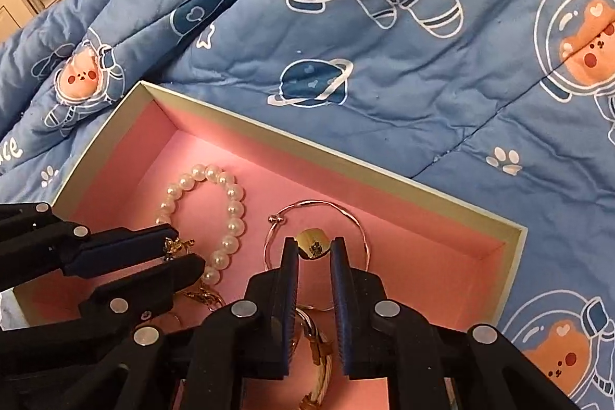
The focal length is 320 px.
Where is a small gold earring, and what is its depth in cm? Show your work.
Location: (313, 245)
Edge pixels: (307, 228), (319, 258)
Apparent span = √((319 - 307)² + (258 - 228)²) = 32 px
Real span ≈ 1.3 cm
Distance from the camera = focal length · real span / apparent span = 320 · 1.3 / 32 = 13.0 cm
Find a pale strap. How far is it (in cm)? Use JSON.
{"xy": [308, 406], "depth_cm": 9.9}
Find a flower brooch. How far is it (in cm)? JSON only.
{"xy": [178, 245], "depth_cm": 15.0}
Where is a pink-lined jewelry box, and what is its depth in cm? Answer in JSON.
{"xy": [511, 245], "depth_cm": 9.2}
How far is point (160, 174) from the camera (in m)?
0.183
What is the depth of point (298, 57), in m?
0.182
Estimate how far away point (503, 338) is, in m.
0.061
